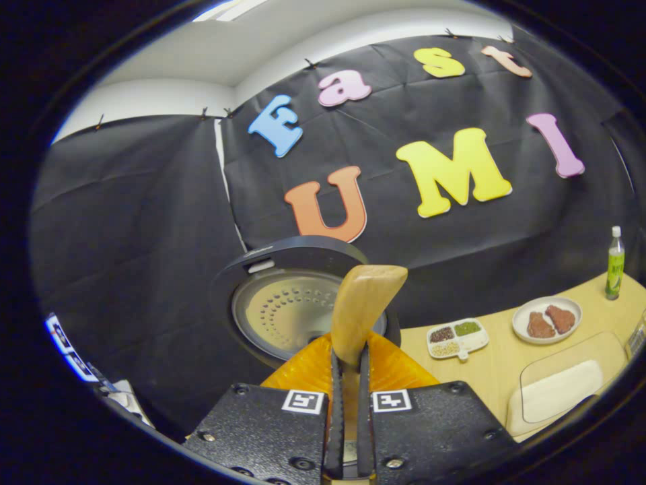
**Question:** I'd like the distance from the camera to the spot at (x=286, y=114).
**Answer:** 0.793 m

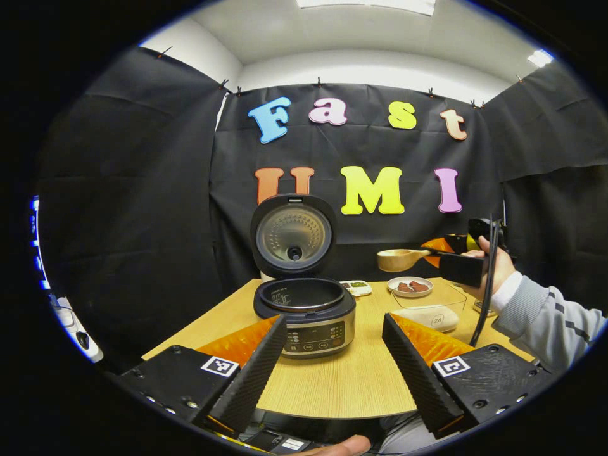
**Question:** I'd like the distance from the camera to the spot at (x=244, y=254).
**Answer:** 1.063 m

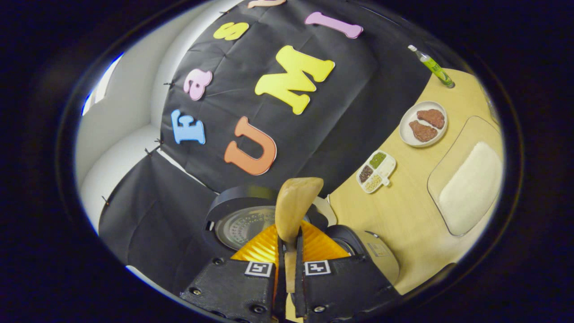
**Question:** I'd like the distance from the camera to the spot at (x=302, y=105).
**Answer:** 0.616 m

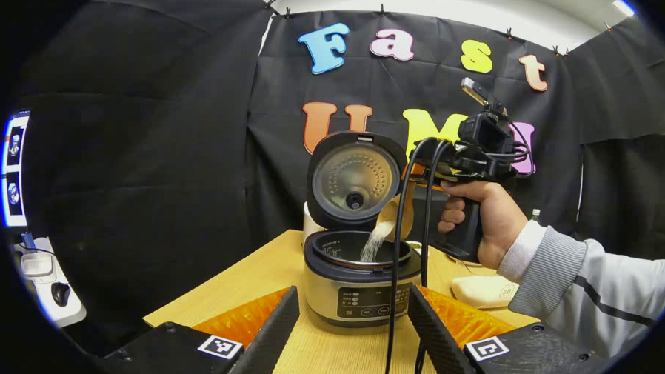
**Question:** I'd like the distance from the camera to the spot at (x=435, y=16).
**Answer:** 0.892 m

